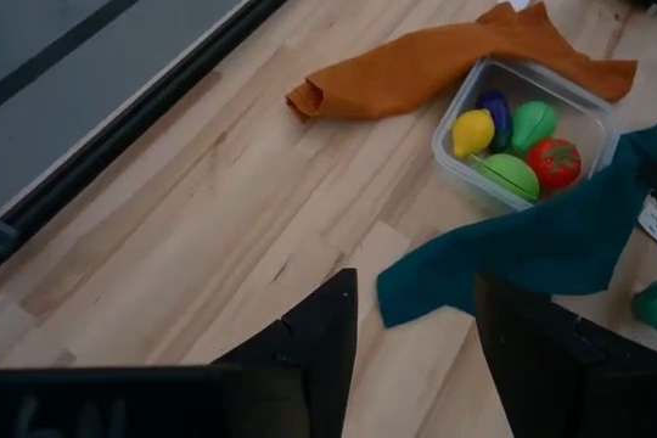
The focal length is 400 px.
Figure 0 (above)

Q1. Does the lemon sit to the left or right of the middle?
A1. Right

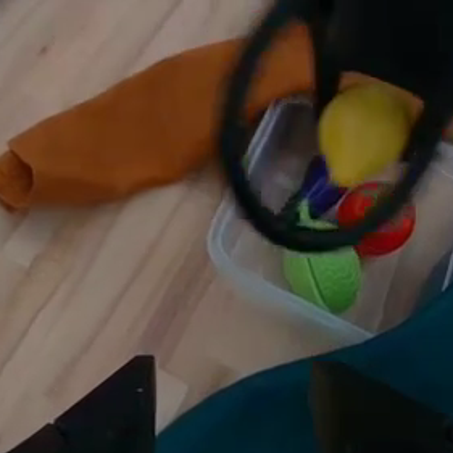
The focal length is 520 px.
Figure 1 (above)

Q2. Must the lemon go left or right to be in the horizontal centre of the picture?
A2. Left

